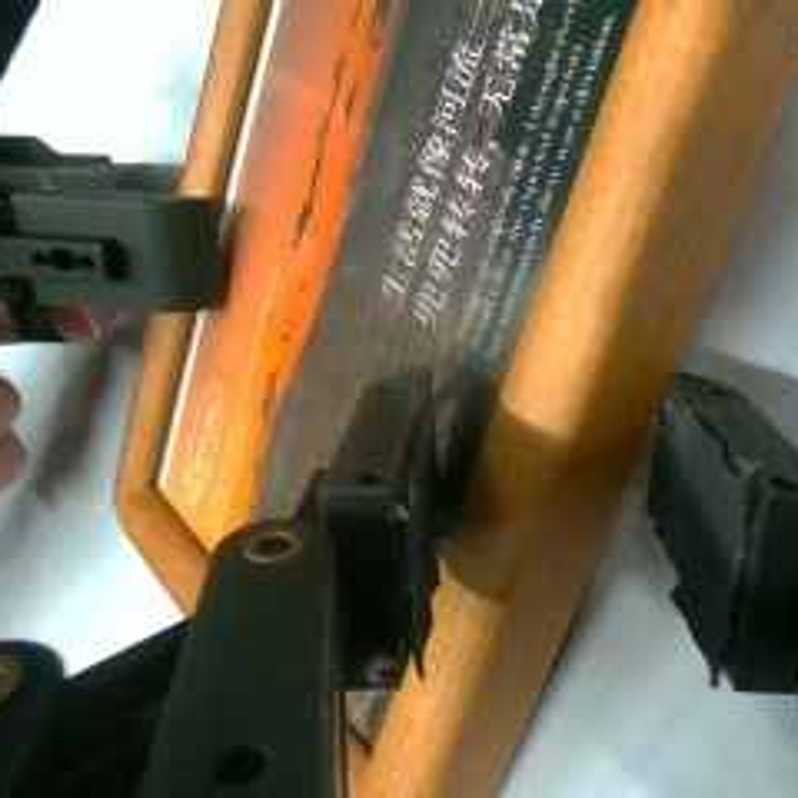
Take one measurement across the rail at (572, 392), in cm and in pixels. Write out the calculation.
True size: about 1.9 cm
Opposite edges: (510, 368), (650, 422)
Size in pixels = sqrt((650 - 510)^2 + (422 - 368)^2) = 150 px
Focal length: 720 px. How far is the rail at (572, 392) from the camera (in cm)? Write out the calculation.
Depth = focal length * true size / size in pixels = 720 * 1.9 / 150 = 9.1 cm
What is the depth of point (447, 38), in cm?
11.7
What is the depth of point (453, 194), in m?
0.116
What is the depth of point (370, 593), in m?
0.075
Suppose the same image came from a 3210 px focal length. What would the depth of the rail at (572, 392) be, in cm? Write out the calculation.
Depth = focal length * true size / size in pixels = 3210 * 1.9 / 150 = 40.7 cm
